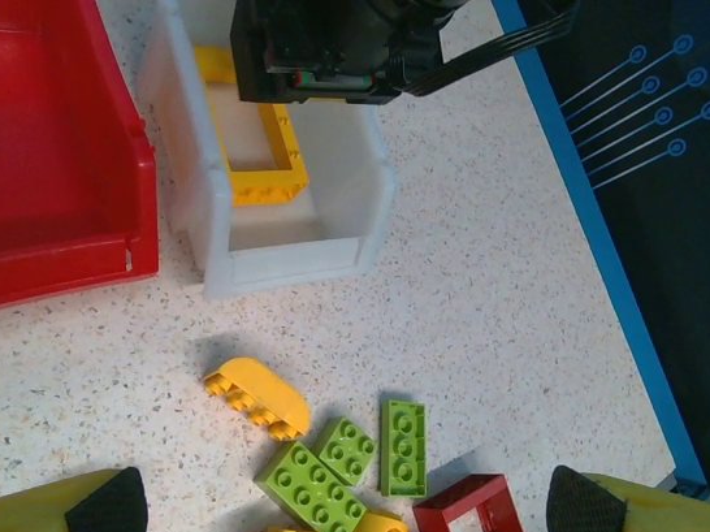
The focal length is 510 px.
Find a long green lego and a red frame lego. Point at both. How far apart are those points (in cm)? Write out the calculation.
Long green lego: at (402, 446), depth ≈ 35.4 cm
Red frame lego: at (471, 531), depth ≈ 37.2 cm
Difference in the image plane ≈ 8.7 cm
Depth difference = 37.2 − 35.4 = 1.8 cm
Total distance = √(difference in the image plane² + depth difference²) = √(8.7² + 1.8²) = 8.9 cm
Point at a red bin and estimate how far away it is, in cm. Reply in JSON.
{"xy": [16, 156], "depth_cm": 27.8}
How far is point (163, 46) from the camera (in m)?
0.280
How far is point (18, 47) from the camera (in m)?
0.293
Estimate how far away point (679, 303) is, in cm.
55.8
